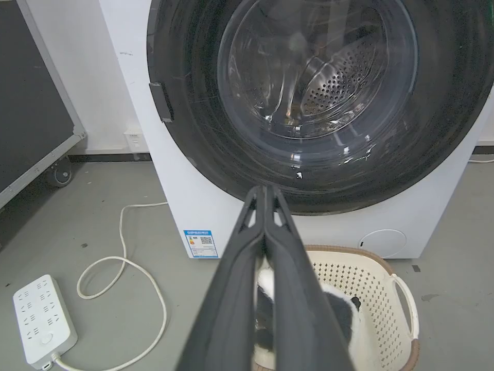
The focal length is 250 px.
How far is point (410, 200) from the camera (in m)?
0.523
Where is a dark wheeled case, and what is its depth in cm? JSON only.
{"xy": [1, 114], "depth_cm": 73.7}
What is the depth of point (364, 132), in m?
0.459
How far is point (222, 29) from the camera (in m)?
0.361
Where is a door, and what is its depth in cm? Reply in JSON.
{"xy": [191, 129], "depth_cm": 41.7}
